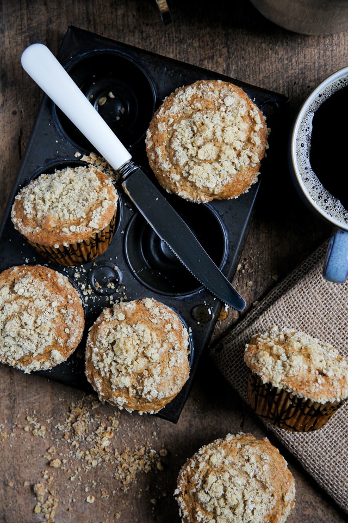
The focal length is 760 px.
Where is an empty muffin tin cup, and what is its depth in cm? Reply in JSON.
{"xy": [162, 257], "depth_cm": 54.9}
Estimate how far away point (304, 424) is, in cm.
48.6
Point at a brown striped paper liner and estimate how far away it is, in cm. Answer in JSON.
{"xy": [287, 406], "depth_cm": 47.7}
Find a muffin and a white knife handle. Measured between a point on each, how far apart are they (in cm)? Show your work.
Muffin: at (207, 141), depth ≈ 48.7 cm
White knife handle: at (73, 102), depth ≈ 48.9 cm
Gap in the image plane ≈ 9.0 cm
Depth gap = 48.9 - 48.7 = 0.2 cm
Distance = √(gap in the image plane² + depth gap²) = √(9.0² + 0.2²) = 9.0 cm
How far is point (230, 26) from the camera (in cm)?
53.7
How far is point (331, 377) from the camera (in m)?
0.468
